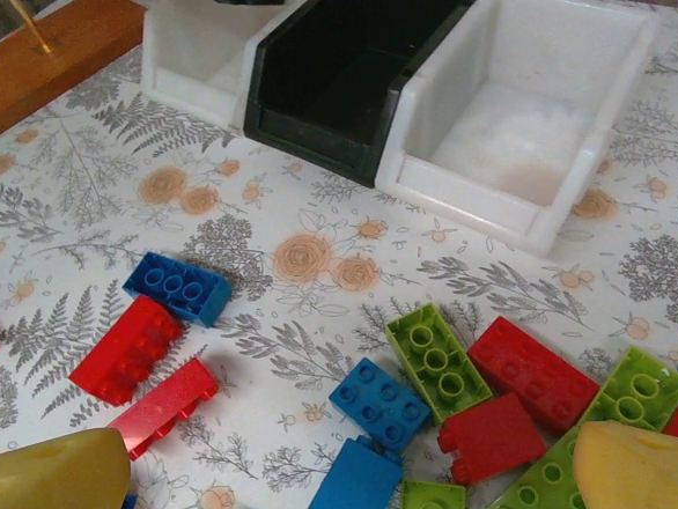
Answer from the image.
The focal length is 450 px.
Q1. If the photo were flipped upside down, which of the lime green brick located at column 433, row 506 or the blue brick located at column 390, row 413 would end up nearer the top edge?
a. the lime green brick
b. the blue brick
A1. a

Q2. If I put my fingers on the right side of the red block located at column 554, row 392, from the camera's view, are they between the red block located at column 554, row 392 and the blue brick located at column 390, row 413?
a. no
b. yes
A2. a

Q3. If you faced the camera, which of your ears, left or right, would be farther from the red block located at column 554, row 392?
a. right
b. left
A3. a

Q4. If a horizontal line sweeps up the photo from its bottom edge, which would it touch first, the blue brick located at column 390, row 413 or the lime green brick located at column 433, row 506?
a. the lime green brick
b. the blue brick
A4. a

